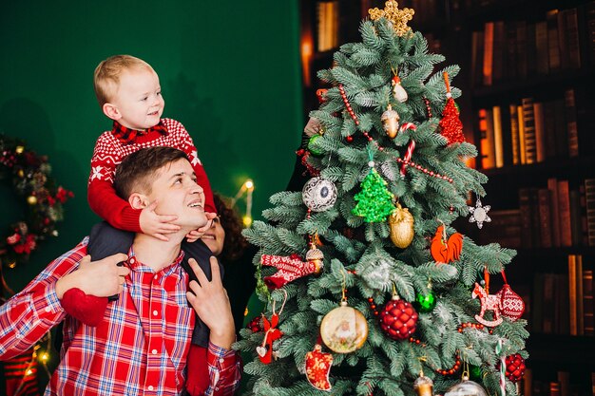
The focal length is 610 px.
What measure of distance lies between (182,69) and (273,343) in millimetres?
1791

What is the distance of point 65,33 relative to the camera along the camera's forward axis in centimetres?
265

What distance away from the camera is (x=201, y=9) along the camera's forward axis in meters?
2.98

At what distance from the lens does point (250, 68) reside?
3.17 meters

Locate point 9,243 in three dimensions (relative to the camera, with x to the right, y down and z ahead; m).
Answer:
(-1.12, 0.18, 2.36)

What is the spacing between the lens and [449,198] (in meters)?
1.46

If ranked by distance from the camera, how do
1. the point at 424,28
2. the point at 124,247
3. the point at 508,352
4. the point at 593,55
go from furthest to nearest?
the point at 424,28
the point at 593,55
the point at 124,247
the point at 508,352

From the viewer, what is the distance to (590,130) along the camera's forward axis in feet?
8.28

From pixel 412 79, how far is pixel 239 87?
174cm

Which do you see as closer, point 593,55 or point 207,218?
point 207,218

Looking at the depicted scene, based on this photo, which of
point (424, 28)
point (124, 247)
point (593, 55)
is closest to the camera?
point (124, 247)

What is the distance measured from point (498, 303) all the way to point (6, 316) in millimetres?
1256

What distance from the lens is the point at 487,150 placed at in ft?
9.11

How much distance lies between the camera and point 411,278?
4.45ft

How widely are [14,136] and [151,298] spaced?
50.3 inches

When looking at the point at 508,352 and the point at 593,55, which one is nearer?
the point at 508,352

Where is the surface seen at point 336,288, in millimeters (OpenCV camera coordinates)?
(89, 203, 1363)

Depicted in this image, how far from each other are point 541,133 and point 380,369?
1.71 m

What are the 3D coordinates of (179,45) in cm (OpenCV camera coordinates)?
(-56, -73, 287)

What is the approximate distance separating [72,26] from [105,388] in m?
1.71

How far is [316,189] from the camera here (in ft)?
4.68

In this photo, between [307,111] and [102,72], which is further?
[307,111]

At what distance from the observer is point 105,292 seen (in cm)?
158
